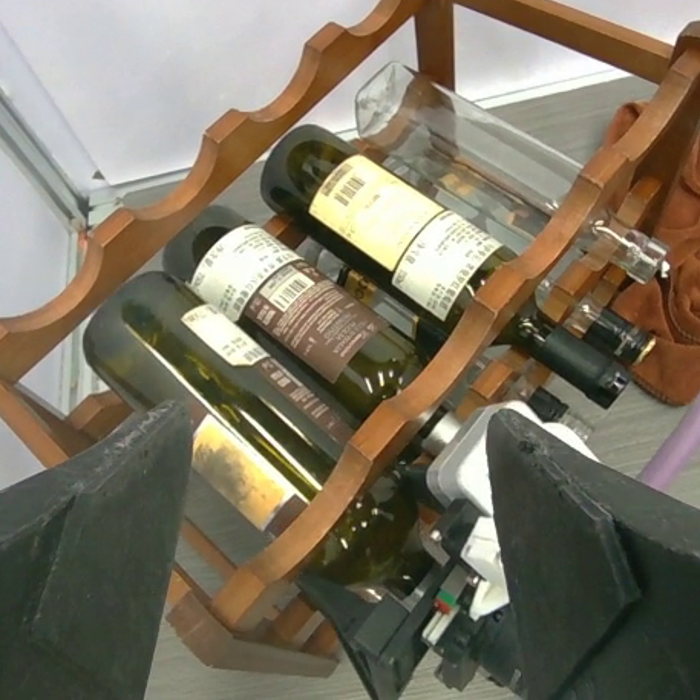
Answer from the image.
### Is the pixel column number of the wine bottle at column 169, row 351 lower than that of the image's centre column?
yes

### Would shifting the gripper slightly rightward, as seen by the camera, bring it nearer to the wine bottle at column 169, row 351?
no

